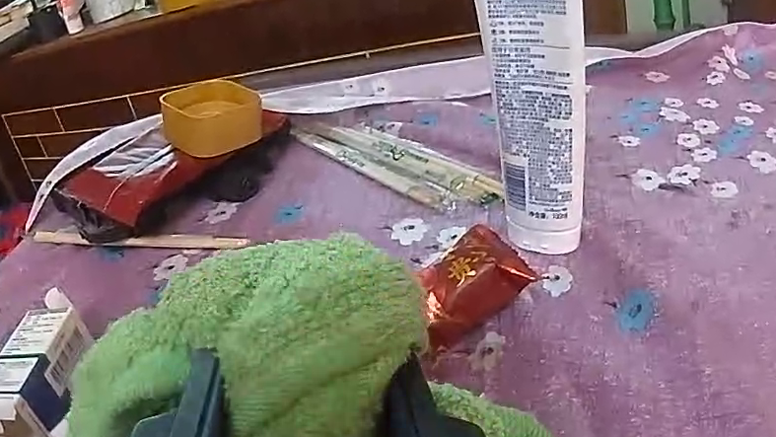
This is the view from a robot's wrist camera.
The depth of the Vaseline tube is 27.1 centimetres.
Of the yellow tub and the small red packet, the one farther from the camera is the yellow tub.
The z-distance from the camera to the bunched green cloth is 10.4 centimetres.
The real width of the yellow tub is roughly 7.3 centimetres.
